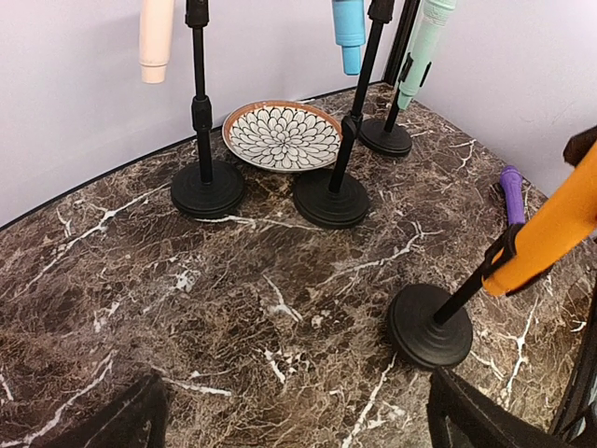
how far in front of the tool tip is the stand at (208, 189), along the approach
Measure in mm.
352 mm
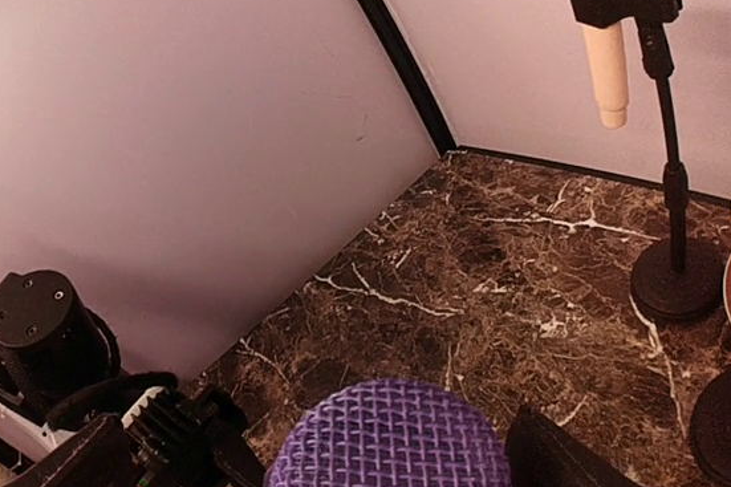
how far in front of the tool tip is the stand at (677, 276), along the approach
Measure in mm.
235 mm
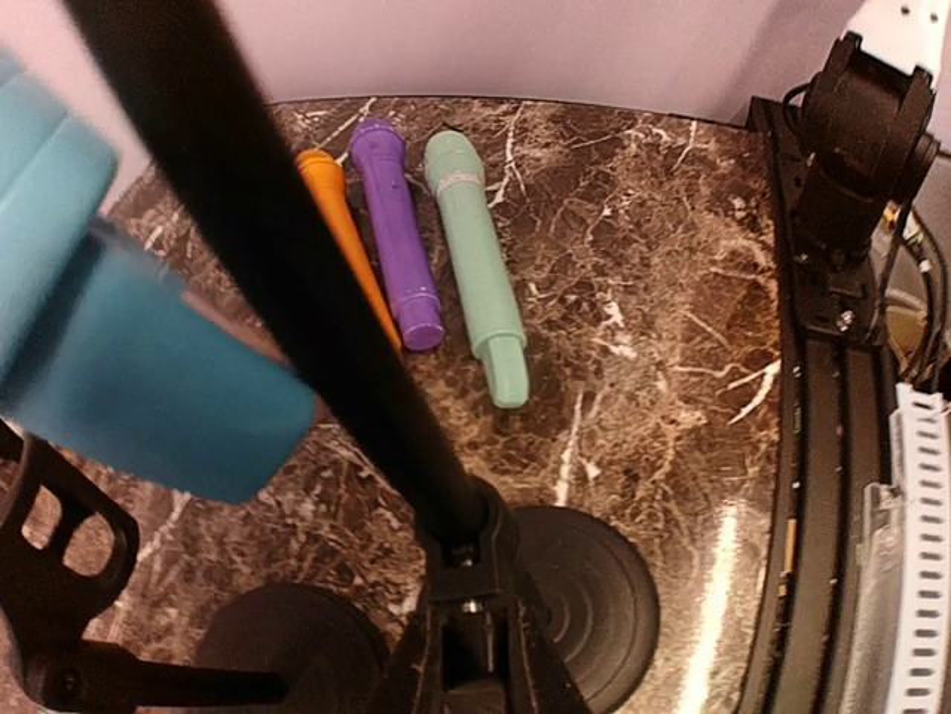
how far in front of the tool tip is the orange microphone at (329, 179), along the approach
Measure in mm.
335 mm
